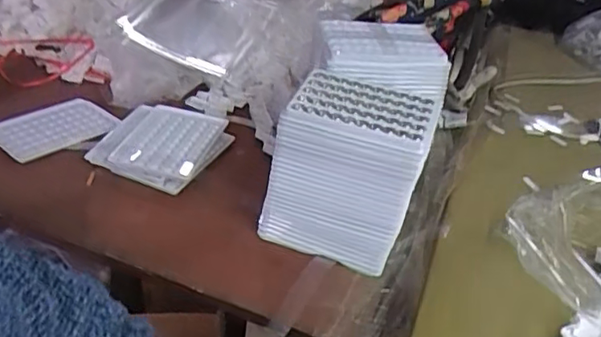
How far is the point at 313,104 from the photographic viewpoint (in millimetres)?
531

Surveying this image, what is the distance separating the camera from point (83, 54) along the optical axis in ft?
2.71

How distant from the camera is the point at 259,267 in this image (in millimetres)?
555

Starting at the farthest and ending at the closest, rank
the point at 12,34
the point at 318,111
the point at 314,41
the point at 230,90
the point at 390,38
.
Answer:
the point at 12,34, the point at 230,90, the point at 314,41, the point at 390,38, the point at 318,111

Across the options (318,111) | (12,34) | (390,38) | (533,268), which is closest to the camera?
(533,268)

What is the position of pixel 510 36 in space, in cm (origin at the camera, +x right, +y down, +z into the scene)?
(37.5, -23.6, 105.7)

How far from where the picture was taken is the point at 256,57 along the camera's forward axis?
0.81 metres

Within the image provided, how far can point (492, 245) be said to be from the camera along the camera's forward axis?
53.8 cm

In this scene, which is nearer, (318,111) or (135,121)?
(318,111)

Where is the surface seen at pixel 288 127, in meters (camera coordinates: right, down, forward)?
(-0.011, -0.035, 0.513)

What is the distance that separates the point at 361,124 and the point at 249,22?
15.19 inches

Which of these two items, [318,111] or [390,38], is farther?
[390,38]

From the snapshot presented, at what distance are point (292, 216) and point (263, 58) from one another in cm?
31.1

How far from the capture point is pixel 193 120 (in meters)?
0.71

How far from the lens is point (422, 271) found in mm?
548

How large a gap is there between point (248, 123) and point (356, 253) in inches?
9.98

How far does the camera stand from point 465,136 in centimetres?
71.5

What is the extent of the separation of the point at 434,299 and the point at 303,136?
17.6cm

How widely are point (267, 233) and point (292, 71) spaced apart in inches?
10.96

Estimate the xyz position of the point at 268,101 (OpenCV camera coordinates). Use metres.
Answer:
(-0.041, -0.087, 0.765)

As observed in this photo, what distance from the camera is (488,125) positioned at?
72.2 centimetres

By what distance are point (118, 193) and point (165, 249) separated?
0.10 m

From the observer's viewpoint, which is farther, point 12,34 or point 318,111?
point 12,34
